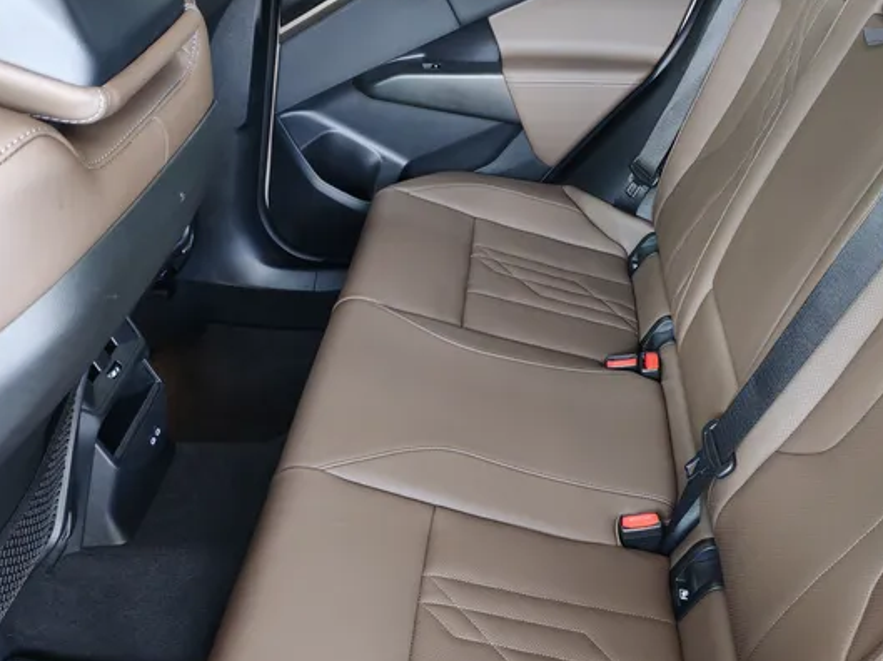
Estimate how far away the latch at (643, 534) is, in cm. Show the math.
Edge pixels: (616, 531), (664, 531)
Real span: about 5.6 cm
Span in pixels = 664 - 616 = 48 px
Focal length: about 1000 px
Distance = focal length * real span / span in pixels = 1000 * 5.6 / 48 = 116.7 cm
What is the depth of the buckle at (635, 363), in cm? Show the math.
Edge pixels: (604, 359), (661, 372)
Real span: about 8.5 cm
Span in pixels = sqrt((661 - 604)^2 + (372 - 359)^2) = 58 px
Distance = focal length * real span / span in pixels = 1000 * 8.5 / 58 = 146.6 cm
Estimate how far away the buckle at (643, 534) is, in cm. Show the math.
Edge pixels: (616, 531), (664, 531)
Real span: about 5.6 cm
Span in pixels = 664 - 616 = 48 px
Distance = focal length * real span / span in pixels = 1000 * 5.6 / 48 = 116.7 cm
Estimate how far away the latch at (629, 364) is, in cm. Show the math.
Edge pixels: (604, 359), (661, 372)
Real span: about 8.5 cm
Span in pixels = sqrt((661 - 604)^2 + (372 - 359)^2) = 58 px
Distance = focal length * real span / span in pixels = 1000 * 8.5 / 58 = 146.6 cm
